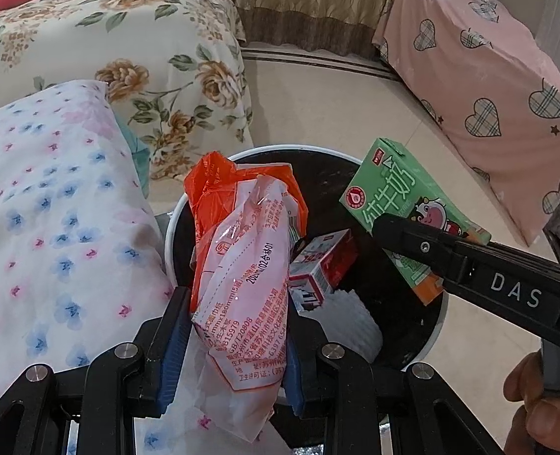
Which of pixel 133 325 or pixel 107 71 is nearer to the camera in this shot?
pixel 133 325

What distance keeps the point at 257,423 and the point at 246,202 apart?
3.24 inches

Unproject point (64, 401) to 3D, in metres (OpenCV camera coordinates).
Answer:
(-0.052, 0.046, 0.054)

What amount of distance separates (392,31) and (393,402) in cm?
202.2

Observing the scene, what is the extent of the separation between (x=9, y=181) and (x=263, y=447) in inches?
9.29

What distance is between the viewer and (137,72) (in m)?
0.627

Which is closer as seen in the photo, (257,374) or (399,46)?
(257,374)

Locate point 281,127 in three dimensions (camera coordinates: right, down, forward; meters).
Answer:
(0.014, -0.370, 1.099)

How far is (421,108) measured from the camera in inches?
59.34

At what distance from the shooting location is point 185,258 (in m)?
0.189

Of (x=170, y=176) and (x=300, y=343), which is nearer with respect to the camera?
(x=300, y=343)

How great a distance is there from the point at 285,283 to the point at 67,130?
21.8cm

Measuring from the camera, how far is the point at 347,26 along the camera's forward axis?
5.403 feet

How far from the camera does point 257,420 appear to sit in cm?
8.9

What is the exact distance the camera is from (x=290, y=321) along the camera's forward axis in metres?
0.095

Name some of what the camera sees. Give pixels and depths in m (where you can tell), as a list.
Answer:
- red carton [324,261]: 0.271 m
- orange-and-clear wrapper [247,268]

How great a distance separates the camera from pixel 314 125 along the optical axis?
1.155 meters

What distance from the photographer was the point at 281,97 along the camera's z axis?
126.1 cm
